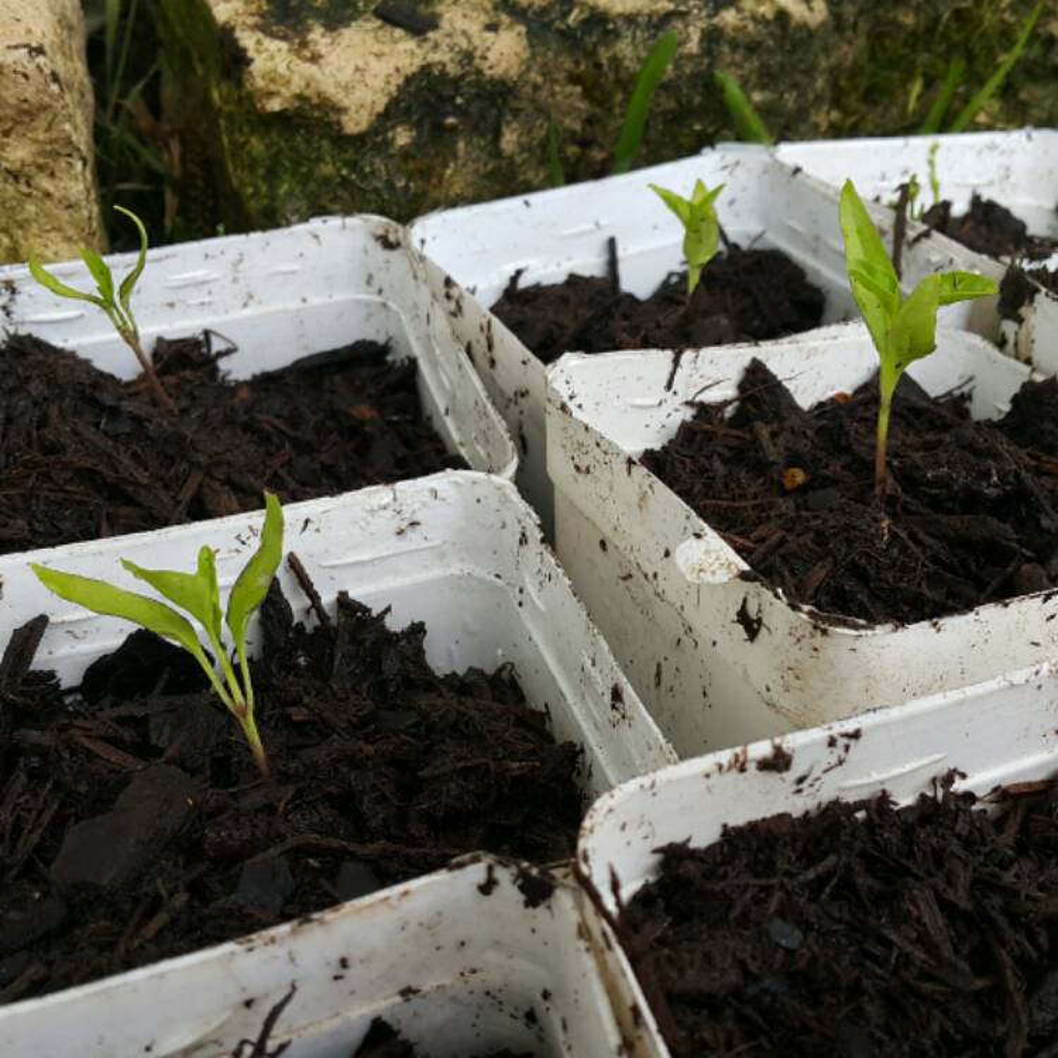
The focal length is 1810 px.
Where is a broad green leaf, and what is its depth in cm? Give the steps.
Position in the image: (122, 605)
Edge pixels: (31, 567), (201, 645)
Apparent size = sqrt((201 - 31)^2 + (645 - 567)^2) = 187 px
Real size ≈ 2.7 cm
Depth = focal length * real size / apparent size = 1810 * 2.7 / 187 = 26.1 cm
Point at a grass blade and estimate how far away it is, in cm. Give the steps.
Position in the image: (643, 100)
Edge pixels: (615, 174), (670, 30)
Apparent size = sqrt((670 - 615)^2 + (174 - 30)^2) = 154 px
Real size ≈ 3.4 cm
Depth = focal length * real size / apparent size = 1810 * 3.4 / 154 = 40.0 cm
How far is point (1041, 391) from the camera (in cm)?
32.4
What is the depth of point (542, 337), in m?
0.371
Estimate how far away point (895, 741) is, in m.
0.262
